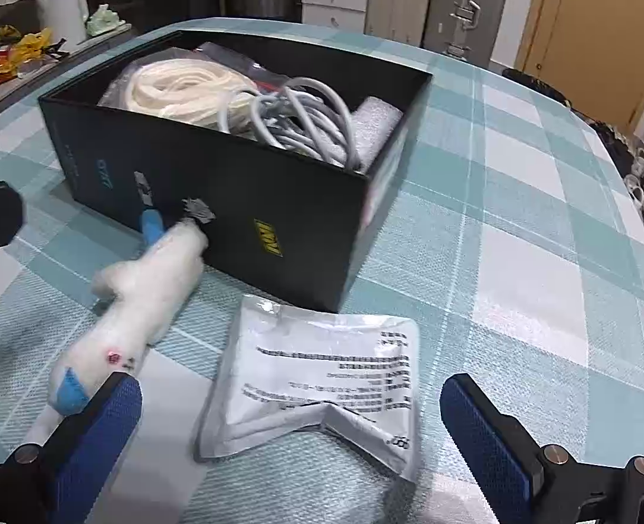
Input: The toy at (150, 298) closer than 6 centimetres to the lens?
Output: no
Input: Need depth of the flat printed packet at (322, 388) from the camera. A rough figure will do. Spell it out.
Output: thirteen centimetres
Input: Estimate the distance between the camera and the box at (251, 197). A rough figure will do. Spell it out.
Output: twelve centimetres
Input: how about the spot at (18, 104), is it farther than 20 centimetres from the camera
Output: yes
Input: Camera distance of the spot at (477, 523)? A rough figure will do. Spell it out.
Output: ten centimetres
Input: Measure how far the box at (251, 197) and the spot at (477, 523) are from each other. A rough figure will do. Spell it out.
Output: fifteen centimetres
